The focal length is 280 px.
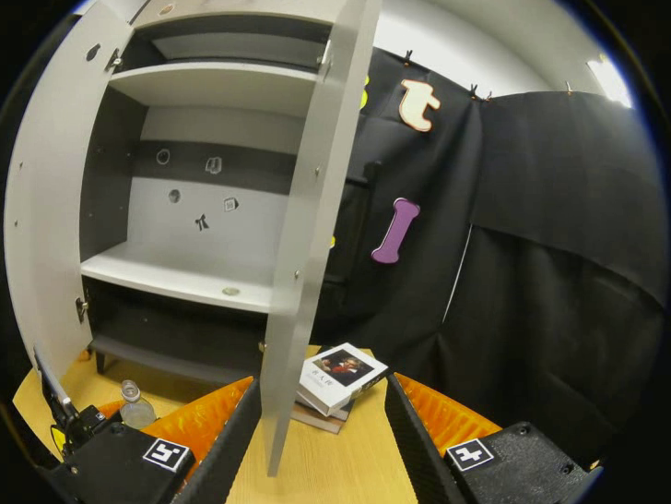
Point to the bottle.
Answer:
[134, 409]

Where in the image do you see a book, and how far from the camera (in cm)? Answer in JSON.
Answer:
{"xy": [341, 373], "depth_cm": 61.8}

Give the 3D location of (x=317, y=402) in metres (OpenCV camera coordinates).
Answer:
(-0.035, 0.366, 0.519)

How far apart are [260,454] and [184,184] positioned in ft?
2.39

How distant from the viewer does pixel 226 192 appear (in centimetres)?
62.6

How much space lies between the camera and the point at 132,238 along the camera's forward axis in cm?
60.1

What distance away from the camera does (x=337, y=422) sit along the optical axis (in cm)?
52.8

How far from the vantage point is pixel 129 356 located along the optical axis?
0.44 metres

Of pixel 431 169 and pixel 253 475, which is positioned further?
pixel 431 169

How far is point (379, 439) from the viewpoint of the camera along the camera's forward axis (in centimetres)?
50.6

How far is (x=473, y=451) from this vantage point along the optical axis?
0.06 m

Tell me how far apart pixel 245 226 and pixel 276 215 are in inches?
3.18

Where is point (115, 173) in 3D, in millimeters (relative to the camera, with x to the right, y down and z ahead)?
(-517, -244, 474)

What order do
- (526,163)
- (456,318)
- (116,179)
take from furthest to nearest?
(456,318), (526,163), (116,179)

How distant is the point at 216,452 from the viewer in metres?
0.07

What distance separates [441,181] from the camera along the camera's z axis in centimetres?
108.8

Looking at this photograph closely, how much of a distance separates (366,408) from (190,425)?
667 millimetres

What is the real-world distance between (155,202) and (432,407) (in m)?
0.74

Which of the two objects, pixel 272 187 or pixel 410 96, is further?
pixel 410 96
